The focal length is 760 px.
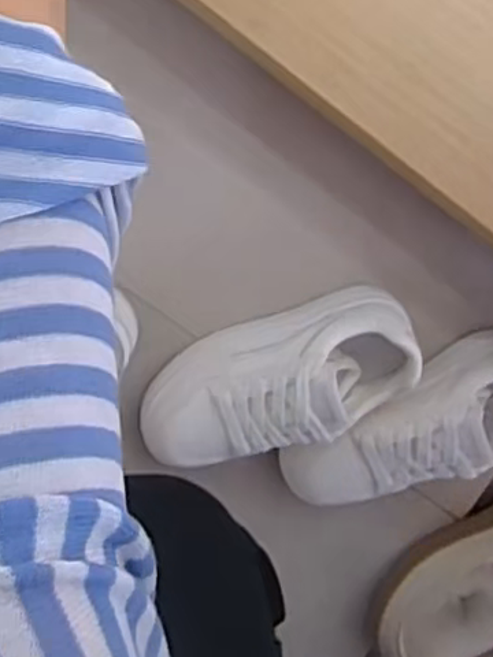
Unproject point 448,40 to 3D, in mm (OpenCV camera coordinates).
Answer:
(144, -205, 518)

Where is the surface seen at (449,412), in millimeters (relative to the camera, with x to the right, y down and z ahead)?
(155, 58, 624)

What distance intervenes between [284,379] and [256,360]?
29mm

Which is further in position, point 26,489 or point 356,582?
point 356,582

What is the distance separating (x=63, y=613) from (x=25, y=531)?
0.019 meters

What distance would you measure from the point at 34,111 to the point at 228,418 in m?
0.444

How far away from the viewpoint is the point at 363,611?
2.550 feet

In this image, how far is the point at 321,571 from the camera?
30.80 inches

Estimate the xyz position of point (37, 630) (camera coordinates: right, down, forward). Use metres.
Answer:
(-0.044, 0.060, 0.176)

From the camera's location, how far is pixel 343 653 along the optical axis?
77.9cm

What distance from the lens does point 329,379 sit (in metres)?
0.588

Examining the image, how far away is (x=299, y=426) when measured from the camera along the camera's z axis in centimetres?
60.1

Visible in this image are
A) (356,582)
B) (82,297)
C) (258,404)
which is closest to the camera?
(82,297)

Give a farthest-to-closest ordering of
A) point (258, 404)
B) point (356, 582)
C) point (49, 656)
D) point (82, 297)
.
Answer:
point (356, 582)
point (258, 404)
point (82, 297)
point (49, 656)

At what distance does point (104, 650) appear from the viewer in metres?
0.187

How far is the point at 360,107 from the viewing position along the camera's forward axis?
524 mm

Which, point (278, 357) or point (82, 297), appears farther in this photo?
point (278, 357)

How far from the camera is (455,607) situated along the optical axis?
708 mm

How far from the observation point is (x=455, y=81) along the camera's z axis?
528mm

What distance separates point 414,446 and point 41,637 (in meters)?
0.491

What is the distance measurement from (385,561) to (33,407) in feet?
2.074

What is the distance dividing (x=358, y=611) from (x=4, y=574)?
2.148 feet

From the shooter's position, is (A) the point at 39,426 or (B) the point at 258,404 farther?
(B) the point at 258,404
